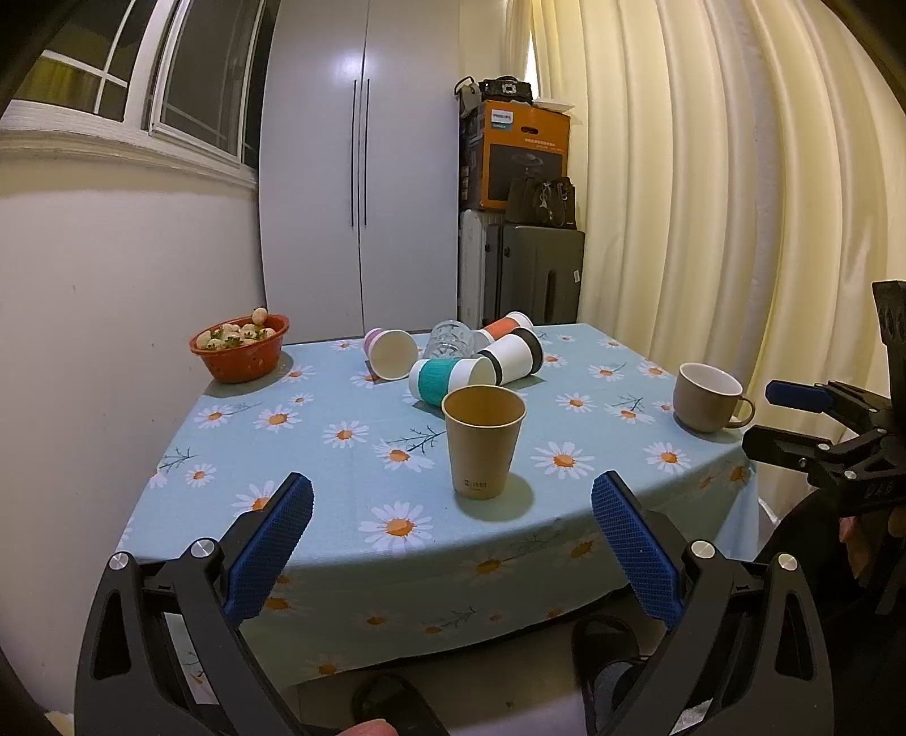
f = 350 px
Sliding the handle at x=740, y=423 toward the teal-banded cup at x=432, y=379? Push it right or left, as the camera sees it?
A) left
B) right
A
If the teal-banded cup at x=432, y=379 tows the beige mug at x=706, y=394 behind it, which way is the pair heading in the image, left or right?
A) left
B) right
A
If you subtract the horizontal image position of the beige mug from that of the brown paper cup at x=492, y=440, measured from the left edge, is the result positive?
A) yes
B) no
B
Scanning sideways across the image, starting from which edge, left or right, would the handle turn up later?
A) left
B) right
A
